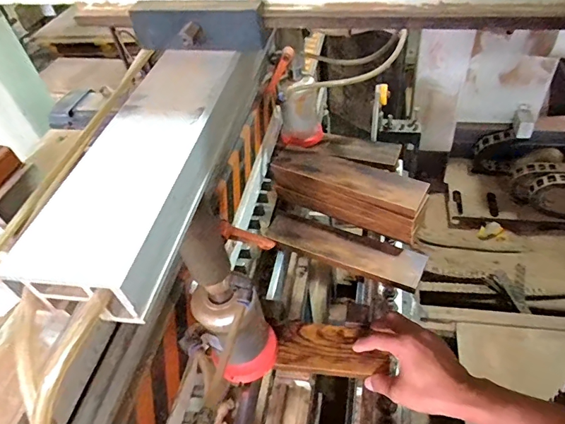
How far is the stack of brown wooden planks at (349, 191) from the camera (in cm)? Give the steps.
Edges: (270, 167), (422, 215)
Physical size ≈ 26.2 cm
Size in pixels = √((422 − 270)² + (215 − 167)²) = 159 px
Focal length ≈ 420 px
Distance = focal length × physical size ÷ size in pixels = 420 × 26.2 ÷ 159 = 69.2 cm
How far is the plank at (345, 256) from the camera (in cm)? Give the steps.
Edges: (268, 226), (422, 274)
Physical size ≈ 24.7 cm
Size in pixels = √((422 − 268)² + (274 − 226)²) = 161 px
Distance = focal length × physical size ÷ size in pixels = 420 × 24.7 ÷ 161 = 64.4 cm
